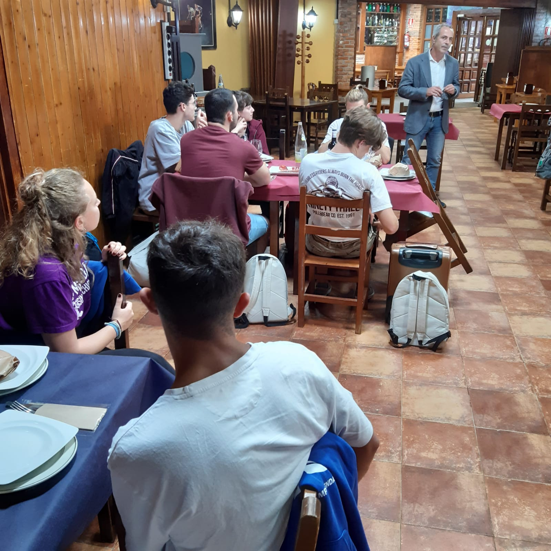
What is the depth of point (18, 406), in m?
1.247
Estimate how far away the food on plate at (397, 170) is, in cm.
342.4
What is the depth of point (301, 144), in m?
3.844
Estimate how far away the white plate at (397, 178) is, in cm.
339.3
